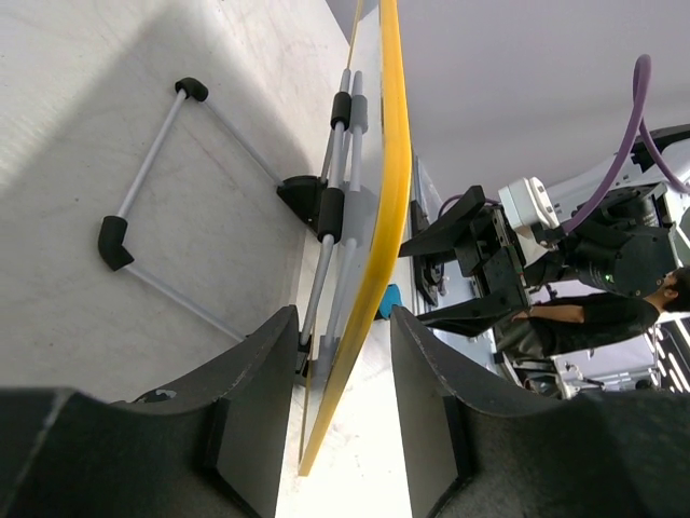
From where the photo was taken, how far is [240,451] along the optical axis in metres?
0.072

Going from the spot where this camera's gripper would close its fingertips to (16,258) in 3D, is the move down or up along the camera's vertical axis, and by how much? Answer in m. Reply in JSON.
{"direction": "up", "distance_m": 0.020}

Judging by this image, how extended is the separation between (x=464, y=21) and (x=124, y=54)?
0.656 metres

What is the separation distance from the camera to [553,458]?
3.9 cm

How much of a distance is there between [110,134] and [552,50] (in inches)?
30.90

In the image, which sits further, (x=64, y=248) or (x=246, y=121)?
(x=246, y=121)

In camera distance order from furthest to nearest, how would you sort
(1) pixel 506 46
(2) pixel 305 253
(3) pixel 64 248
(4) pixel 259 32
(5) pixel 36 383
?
(1) pixel 506 46 → (4) pixel 259 32 → (2) pixel 305 253 → (3) pixel 64 248 → (5) pixel 36 383

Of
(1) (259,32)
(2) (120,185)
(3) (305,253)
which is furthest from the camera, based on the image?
(1) (259,32)

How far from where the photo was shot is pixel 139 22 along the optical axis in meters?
0.264

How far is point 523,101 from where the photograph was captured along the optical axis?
82.3 cm

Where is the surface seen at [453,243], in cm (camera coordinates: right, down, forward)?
(11.6, -2.5, 46.5)

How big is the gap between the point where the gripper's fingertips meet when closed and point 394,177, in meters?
0.071

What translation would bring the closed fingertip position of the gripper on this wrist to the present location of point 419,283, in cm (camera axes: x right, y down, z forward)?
(10.8, 0.8, 47.4)

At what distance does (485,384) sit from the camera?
80mm

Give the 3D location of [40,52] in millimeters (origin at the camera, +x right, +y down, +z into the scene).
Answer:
(-145, -101, 198)

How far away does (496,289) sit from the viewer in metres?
0.403

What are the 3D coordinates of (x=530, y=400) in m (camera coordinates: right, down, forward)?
(0.029, 0.021, 0.067)

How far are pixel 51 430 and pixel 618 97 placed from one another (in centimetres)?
99.6

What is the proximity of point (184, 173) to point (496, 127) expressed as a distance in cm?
76.6

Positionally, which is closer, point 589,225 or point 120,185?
point 120,185

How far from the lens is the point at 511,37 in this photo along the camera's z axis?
738 mm

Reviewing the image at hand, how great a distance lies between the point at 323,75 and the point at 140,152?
0.374m

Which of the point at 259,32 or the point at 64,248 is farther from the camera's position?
the point at 259,32

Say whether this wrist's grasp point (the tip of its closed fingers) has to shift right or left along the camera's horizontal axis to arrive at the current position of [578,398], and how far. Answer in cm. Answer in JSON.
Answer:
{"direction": "right", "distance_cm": 2.1}

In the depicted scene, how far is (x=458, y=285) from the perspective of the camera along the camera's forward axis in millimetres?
845

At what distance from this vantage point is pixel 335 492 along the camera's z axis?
0.303 metres

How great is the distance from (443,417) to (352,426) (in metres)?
0.303
